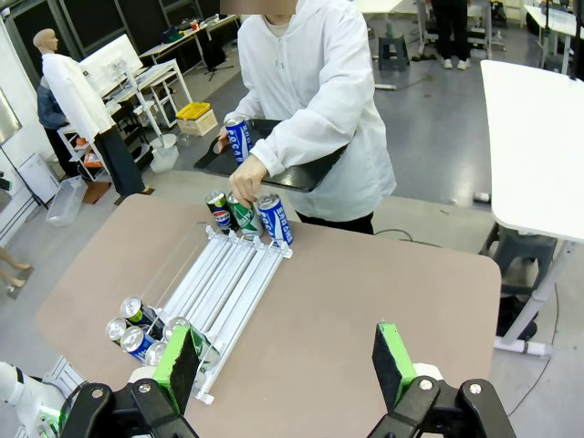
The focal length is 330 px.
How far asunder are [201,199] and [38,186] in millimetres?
2420

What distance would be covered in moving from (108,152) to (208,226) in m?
1.86

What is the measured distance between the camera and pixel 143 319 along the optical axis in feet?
1.97

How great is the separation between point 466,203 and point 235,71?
3.66 metres

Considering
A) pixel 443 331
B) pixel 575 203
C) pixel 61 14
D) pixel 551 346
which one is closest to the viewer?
pixel 443 331

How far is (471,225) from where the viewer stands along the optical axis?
1.73 meters

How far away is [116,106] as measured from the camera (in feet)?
8.30

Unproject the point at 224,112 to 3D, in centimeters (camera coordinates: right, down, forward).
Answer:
(-72.1, -121.8, 333.2)

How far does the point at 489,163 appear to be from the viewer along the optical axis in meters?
2.04

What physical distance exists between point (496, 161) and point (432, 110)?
2058 mm

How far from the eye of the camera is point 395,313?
59.7 cm

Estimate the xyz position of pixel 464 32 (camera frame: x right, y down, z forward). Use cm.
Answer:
(181.4, -206.4, 275.1)

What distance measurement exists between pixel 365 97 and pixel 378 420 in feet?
2.00

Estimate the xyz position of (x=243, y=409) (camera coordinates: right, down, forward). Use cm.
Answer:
(-9.0, 32.7, 53.5)

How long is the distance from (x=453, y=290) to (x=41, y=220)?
13.085 feet

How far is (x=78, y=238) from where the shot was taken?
2541 mm

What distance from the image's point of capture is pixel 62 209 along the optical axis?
2.79m

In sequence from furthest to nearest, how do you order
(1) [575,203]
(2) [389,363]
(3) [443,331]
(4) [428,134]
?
(4) [428,134], (1) [575,203], (3) [443,331], (2) [389,363]

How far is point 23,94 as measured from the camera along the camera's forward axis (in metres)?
2.73

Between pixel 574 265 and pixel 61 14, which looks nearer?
pixel 574 265

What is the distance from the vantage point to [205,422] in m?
0.53

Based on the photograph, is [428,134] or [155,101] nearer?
[428,134]

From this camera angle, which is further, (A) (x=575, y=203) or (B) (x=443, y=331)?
(A) (x=575, y=203)
